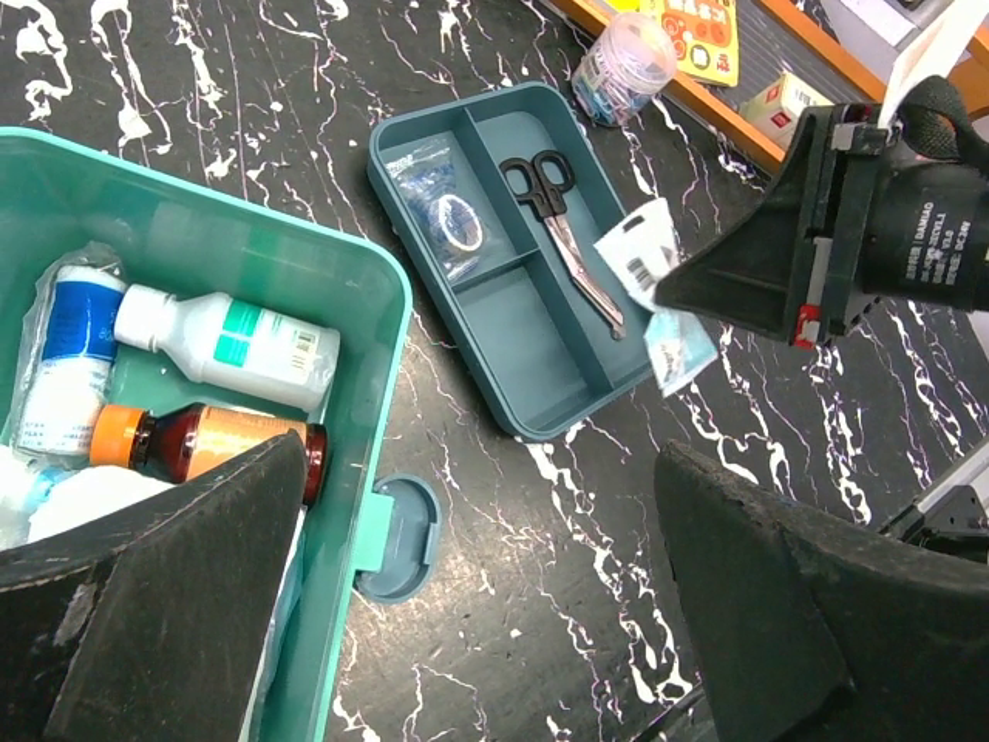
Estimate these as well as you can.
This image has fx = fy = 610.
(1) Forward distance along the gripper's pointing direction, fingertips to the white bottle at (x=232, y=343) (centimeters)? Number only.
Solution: 11.0
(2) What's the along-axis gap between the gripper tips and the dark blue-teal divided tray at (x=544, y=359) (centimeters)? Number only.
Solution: 18.5
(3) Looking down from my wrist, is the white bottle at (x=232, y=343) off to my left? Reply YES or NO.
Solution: YES
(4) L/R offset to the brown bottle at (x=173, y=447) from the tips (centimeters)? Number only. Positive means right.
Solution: -13.5
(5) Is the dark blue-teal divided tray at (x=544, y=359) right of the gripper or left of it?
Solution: right
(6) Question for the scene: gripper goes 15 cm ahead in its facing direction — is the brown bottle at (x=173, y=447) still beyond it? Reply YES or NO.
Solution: NO
